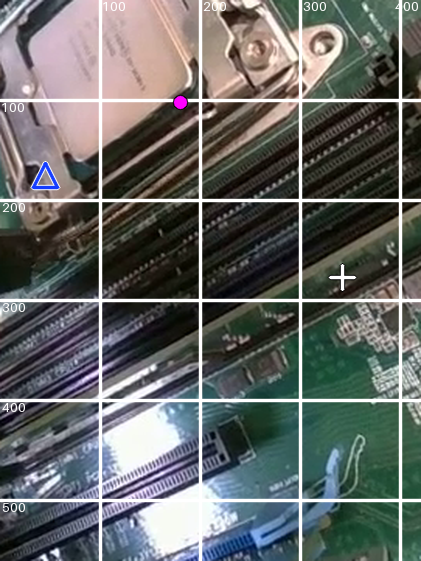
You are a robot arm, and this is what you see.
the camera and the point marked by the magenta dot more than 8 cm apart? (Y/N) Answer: Y
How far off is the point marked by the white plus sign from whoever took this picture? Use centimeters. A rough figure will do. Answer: 13
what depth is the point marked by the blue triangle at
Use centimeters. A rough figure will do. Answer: 16
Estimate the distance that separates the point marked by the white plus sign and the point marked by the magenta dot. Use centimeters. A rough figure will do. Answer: 6
